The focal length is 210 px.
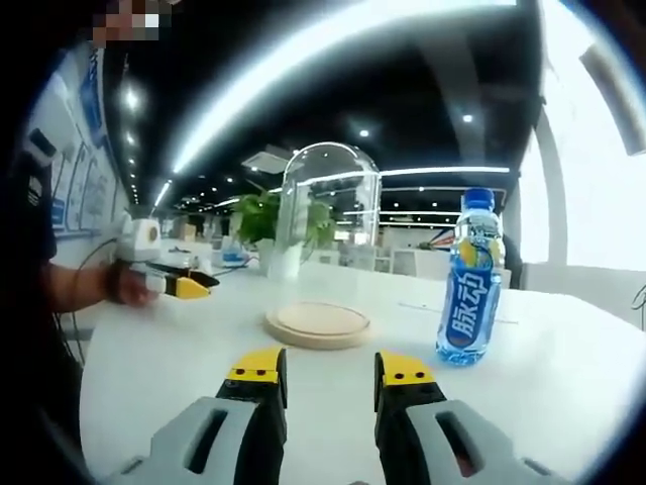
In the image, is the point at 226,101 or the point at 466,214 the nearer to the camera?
the point at 466,214

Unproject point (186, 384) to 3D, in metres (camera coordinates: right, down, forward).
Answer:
(-0.123, 0.115, 0.121)

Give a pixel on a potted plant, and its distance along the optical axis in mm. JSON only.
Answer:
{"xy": [264, 220], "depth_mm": 610}

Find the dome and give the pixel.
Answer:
(329, 227)

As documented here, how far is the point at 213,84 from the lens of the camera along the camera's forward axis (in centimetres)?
178.2

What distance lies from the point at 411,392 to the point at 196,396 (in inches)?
6.20

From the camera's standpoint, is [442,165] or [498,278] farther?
[442,165]

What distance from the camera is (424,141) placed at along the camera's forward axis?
279.6 centimetres

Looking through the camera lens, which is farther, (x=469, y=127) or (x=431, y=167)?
(x=431, y=167)

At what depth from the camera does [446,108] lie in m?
1.99

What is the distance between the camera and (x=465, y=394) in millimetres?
134

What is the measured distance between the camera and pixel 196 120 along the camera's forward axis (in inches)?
94.52

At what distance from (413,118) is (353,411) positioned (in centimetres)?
311.3

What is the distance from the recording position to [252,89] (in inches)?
78.82

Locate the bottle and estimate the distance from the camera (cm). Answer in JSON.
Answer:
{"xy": [470, 283], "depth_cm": 19.0}

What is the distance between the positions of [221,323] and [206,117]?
3.46 metres

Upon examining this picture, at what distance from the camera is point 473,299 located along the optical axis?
18.7 cm

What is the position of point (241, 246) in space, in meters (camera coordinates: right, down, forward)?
(-0.332, -0.009, 0.739)

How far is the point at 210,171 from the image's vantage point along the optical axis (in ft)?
13.40

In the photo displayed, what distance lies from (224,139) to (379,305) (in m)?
3.86
